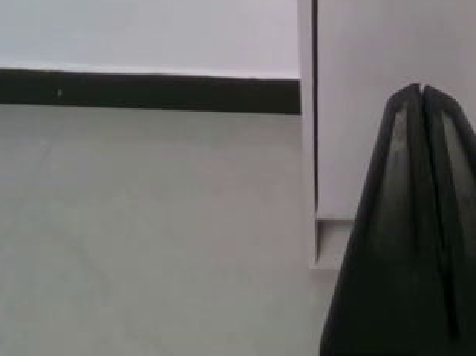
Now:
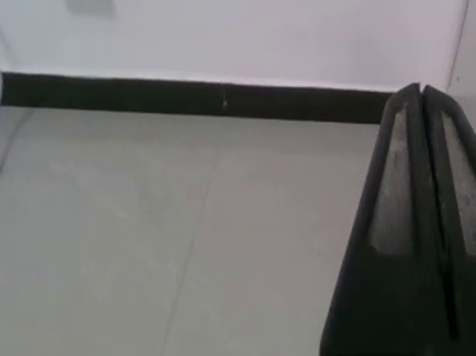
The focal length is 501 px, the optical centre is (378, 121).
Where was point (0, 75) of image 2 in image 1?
out of view
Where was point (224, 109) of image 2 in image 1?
[56, 98]
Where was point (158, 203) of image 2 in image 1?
out of view
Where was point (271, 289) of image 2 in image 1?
[71, 317]
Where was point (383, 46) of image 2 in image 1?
[224, 27]
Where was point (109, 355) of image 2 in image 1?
out of view
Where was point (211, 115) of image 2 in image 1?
[44, 104]
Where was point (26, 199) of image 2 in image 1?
out of view
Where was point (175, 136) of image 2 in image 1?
out of view
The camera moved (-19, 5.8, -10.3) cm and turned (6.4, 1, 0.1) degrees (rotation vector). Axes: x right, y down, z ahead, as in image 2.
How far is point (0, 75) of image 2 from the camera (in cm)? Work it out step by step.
In image 1: out of view, so can't triangulate
Depth by eye ~ 65.1 cm
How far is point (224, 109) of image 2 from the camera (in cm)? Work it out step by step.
In image 1: (56, 98)
Lens distortion: small
Corrected for the turn = (56, 98) rotated by (-6.4, -1, -0.1) degrees = (43, 155)
Parallax in x = 43 - 224 = -181 px
Pixels from centre = 43 - 378 = -335 px
Depth = (focal length * move right - pixels from centre * move ahead) / parallax = (501 * (-19) - (-335) * (-10.3)) / (-181) = (-9519 - 3450.5) / (-181) = -12969.5 / (-181) = 71.7 cm
